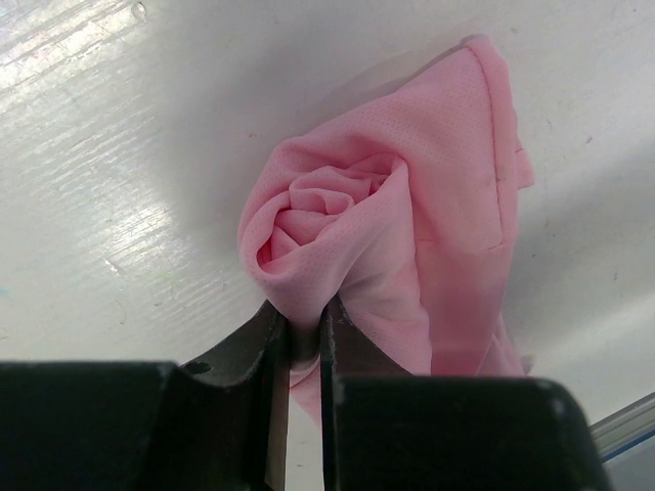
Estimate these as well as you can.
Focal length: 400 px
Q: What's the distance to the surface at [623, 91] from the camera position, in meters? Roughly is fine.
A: Looks like 0.16 m.
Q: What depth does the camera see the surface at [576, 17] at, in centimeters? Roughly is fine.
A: I'd estimate 14 cm.
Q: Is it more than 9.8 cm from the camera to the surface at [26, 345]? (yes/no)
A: yes
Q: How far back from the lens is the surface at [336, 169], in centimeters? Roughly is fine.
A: 13 cm.
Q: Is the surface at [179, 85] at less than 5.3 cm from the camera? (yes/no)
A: no
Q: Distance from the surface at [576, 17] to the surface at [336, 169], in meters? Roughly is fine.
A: ~0.10 m
